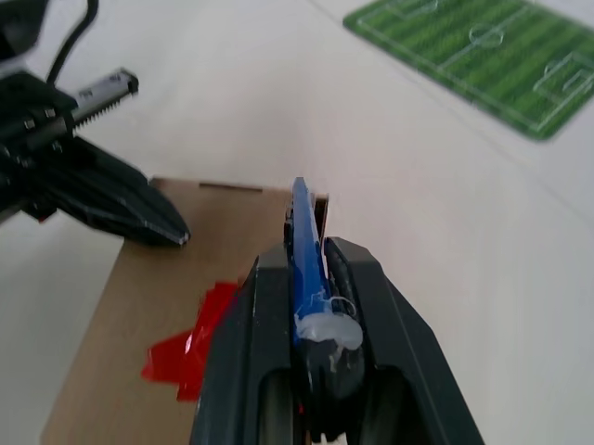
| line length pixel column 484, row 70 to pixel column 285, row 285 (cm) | 36.9 |
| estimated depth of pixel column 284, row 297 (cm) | 6.7 |
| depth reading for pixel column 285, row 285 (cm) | 7.0 |
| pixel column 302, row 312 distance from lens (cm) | 6.5 |
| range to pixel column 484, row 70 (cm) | 34.7 |
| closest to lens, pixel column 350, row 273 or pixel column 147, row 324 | pixel column 350, row 273 |
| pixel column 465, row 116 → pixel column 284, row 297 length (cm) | 30.6 |
